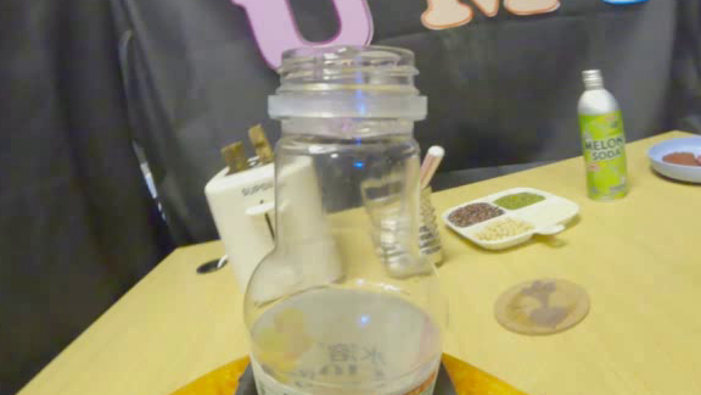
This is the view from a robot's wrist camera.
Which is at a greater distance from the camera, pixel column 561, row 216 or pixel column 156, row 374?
pixel column 561, row 216
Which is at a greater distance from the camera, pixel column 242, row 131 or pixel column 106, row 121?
pixel column 242, row 131
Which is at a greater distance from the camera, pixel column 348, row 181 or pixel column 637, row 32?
pixel column 637, row 32
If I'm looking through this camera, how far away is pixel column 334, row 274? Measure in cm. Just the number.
9.8
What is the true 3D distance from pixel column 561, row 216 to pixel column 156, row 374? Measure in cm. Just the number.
51.0
